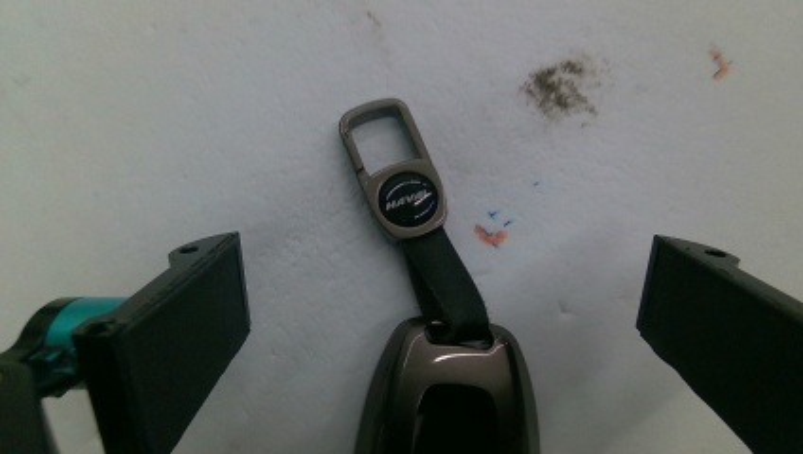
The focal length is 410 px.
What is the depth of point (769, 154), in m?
0.126
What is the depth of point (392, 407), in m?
0.089
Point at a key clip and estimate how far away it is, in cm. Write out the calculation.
Location: (402, 190)
Opposite edges: (360, 183), (427, 154)
Apparent size = sqrt((427 - 360)**2 + (183 - 154)**2) = 73 px
Real size ~ 2.1 cm
Distance = focal length * real size / apparent size = 410 * 2.1 / 73 = 11.8 cm
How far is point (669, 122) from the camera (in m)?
0.128
